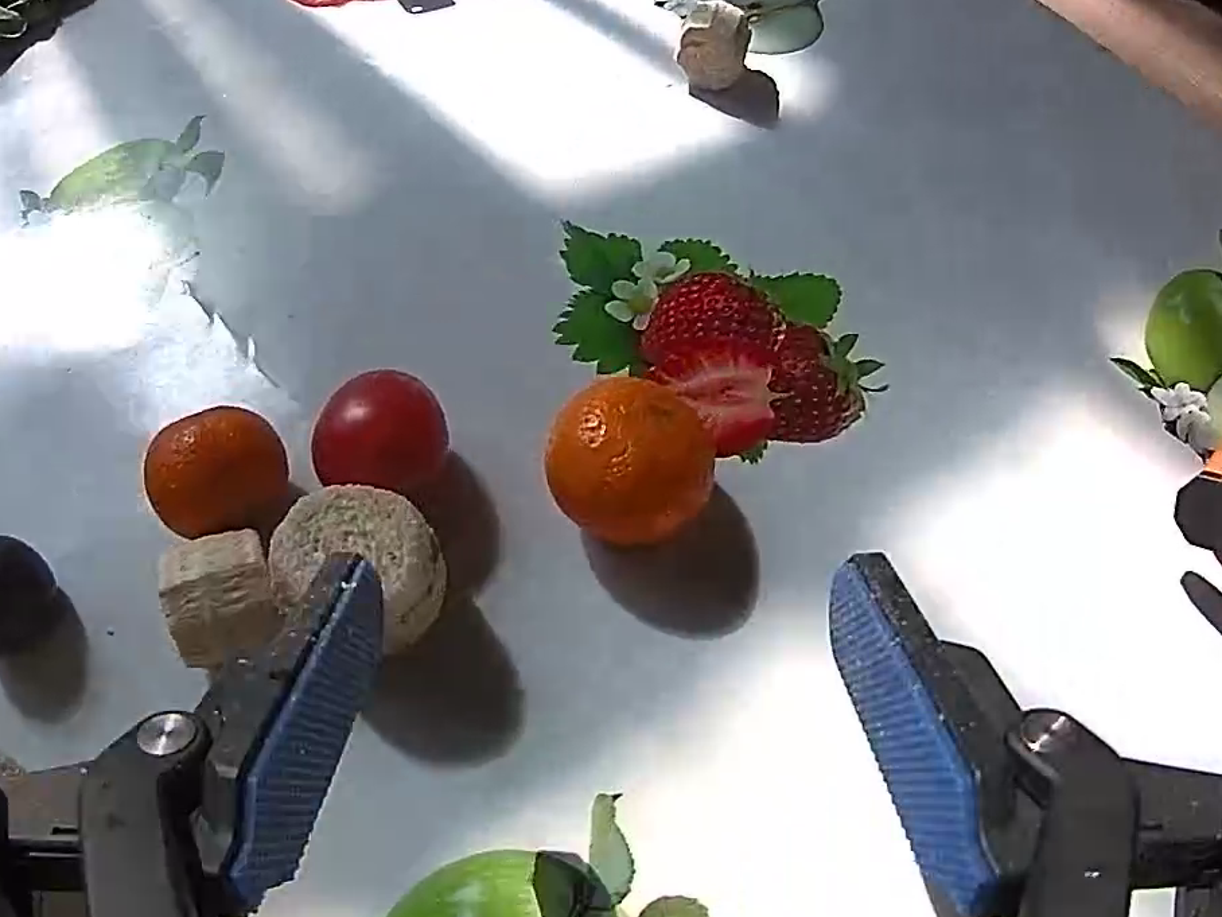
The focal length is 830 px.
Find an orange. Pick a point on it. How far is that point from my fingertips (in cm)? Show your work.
Where the fingertips would meet: at (605, 562), depth ≈ 13.1 cm
Orange: at (629, 458), depth ≈ 15.9 cm
Forward = object depth - fingertip depth = 15.9 - 13.1 = 2.8 cm
Right of the fingertips ≈ 0.5 cm
Down from the fingertips ≈ -1.3 cm
Distance = √(forward² + right² + down²) = √(2.8² + 0.5² + (-1.3)²) = 3.1 cm
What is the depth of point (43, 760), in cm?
13.0
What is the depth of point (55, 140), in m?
0.25
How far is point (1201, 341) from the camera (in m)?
0.21
